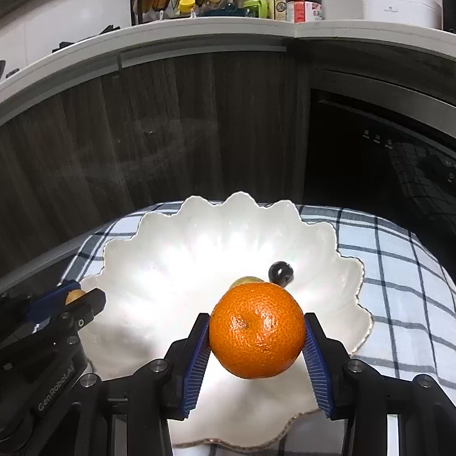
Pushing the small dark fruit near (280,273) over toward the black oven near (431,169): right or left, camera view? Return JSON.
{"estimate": "right"}
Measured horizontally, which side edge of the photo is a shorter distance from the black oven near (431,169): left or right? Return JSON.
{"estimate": "right"}
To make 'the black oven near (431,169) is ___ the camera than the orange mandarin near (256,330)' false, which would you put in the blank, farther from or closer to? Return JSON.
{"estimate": "closer to"}
